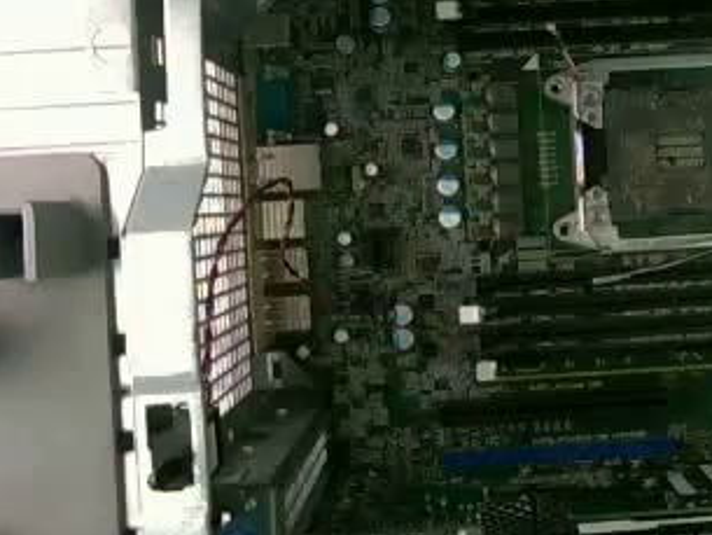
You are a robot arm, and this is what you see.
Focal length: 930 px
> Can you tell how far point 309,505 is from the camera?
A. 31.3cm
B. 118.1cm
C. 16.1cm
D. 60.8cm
A.
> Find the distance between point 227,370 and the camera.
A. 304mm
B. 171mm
A.
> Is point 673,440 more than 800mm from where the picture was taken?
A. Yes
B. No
B.
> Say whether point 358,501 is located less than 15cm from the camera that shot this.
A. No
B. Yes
A.
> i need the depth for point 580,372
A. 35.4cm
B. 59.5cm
A.
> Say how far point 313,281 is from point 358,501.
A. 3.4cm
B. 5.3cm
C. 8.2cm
C.
